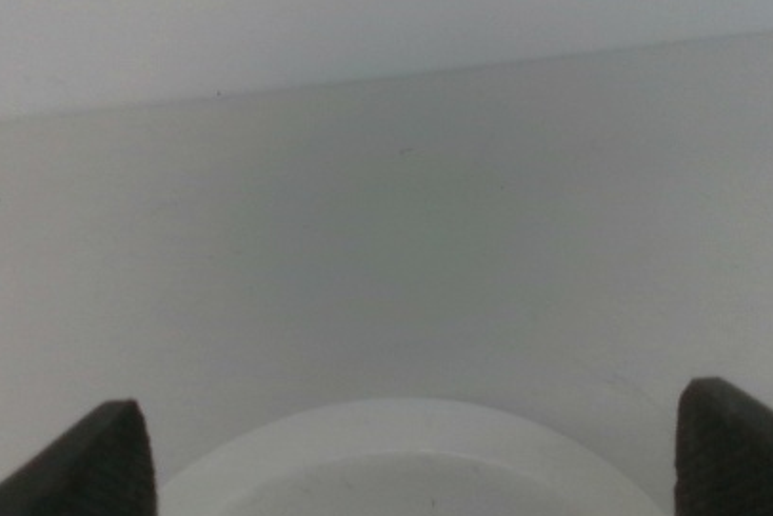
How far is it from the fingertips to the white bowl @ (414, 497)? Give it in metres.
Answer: 0.197 m
